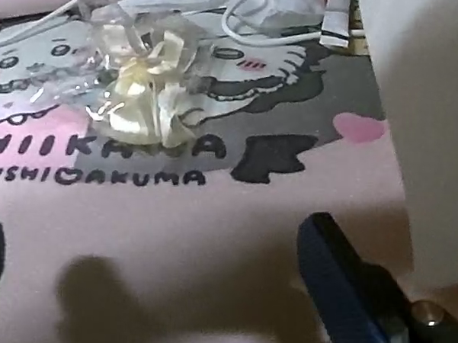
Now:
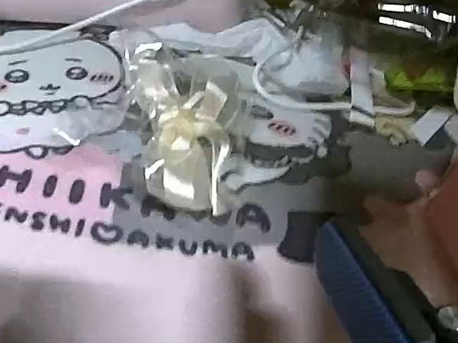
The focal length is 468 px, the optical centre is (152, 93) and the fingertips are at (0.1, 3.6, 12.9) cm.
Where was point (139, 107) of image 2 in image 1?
[106, 67]
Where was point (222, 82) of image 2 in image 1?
[179, 30]
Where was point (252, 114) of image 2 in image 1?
[219, 56]
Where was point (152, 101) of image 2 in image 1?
[113, 58]
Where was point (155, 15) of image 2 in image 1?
out of view
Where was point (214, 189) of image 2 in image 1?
[165, 124]
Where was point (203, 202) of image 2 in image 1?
[149, 135]
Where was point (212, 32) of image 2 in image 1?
out of view
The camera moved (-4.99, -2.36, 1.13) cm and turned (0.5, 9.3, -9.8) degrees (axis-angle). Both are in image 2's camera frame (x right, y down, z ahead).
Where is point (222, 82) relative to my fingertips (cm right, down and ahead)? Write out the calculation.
Same point in image 1: (179, 30)
Lens distortion: small
Corrected for the turn = (179, 30) rotated by (-0.5, -9.3, 9.8) degrees = (113, 33)
Shift in x = 113 - 222 = -109 px
Pixels from centre = 113 - 152 = -39 px
Depth = (focal length × move right - pixels from centre × move ahead) / shift = (468 × (-4.99) - (-39) × 1.13) / (-109) = (-2335.32 - (-44.07)) / (-109) = -2291.25 / (-109) = 21.0 cm
Right of the camera = (x - centre x) × depth / focal length = (222 - 152) × 21.0 / 468 = 3.1 cm
Down from the camera = (y - centre y) × depth / focal length = (82 - 93) × 21.0 / 468 = -0.5 cm
From the fingertips = (right, down, depth) - fingertips = (3.1, -0.5, 21.0) - (0.1, 3.6, 12.9) = (3.0, -4.1, 8.1) cm
Would the fingertips close on that exact spot? no
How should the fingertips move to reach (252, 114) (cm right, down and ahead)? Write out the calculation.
Same point in image 1: (219, 56)
Lens distortion: small
Corrected for the turn = (219, 56) rotated by (-0.5, -9.3, 9.8) degrees = (148, 66)
Shift in x = 148 - 252 = -104 px
Pixels from centre = 148 - 152 = -4 px
Depth = (focal length × move right - pixels from centre × move ahead) / shift = (468 × (-4.99) - (-4) × 1.13) / (-104) = (-2335.32 - (-4.52)) / (-104) = -2330.8 / (-104) = 22.4 cm
Right of the camera = (x - centre x) × depth / focal length = (252 - 152) × 22.4 / 468 = 4.8 cm
Down from the camera = (y - centre y) × depth / focal length = (114 - 93) × 22.4 / 468 = 1.0 cm
From the fingertips = (right, down, depth) - fingertips = (4.8, 1.0, 22.4) - (0.1, 3.6, 12.9) = (4.7, -2.6, 9.5) cm
Would the fingertips close on that exact spot? no
